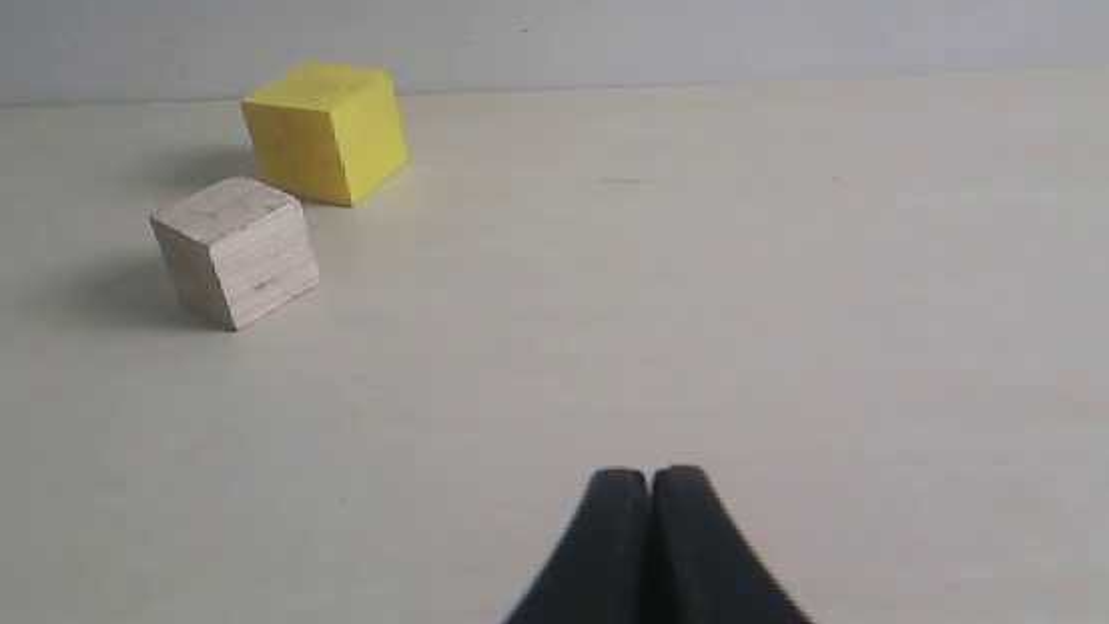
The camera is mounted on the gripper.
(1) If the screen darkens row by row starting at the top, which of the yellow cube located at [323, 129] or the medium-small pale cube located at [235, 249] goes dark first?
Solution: the yellow cube
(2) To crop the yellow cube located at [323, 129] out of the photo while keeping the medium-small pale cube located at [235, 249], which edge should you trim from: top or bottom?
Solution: top
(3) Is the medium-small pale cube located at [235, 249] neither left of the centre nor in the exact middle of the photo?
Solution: no
